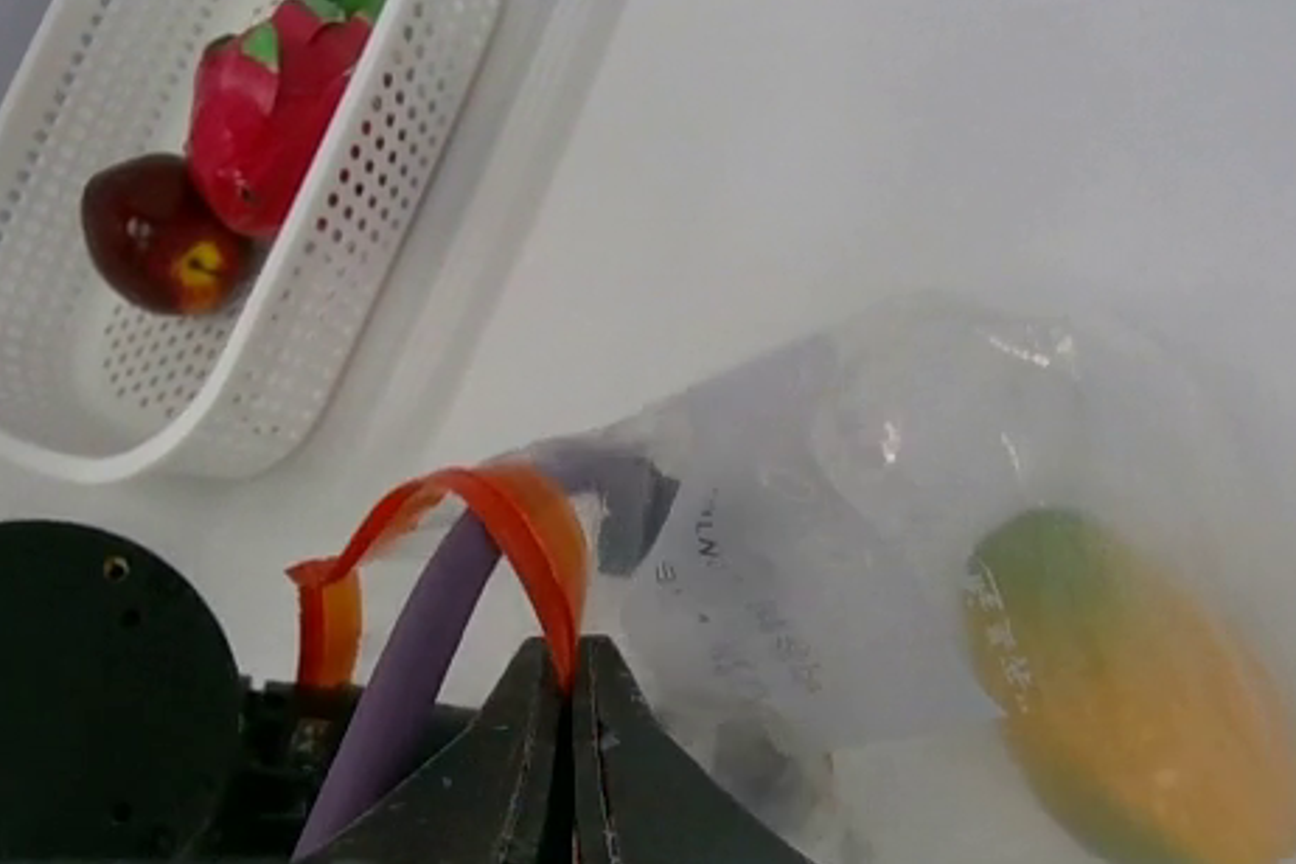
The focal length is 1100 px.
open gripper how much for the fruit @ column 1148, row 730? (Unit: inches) about 3.1 inches
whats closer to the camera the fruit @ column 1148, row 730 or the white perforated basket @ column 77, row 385 the fruit
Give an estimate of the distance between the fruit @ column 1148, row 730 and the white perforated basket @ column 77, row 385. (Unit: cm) about 54.6 centimeters
